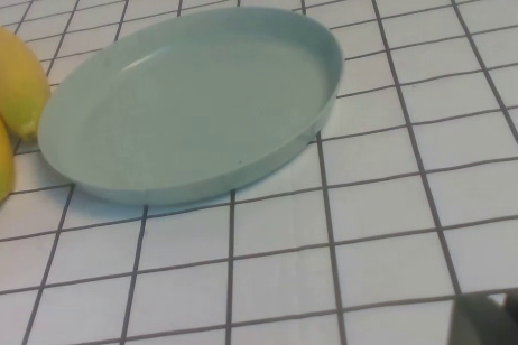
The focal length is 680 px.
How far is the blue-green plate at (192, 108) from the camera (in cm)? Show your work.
True span ~ 18.9 cm
Opposite edges: (45, 157), (342, 58)
Span in pixels = sqrt((342 - 45)**2 + (157 - 58)**2) = 313 px
Distance from the camera = focal length * true span / span in pixels = 680 * 18.9 / 313 = 41.1 cm
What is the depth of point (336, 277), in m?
0.311
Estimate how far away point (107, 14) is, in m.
0.603
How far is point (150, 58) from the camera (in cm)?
49.3
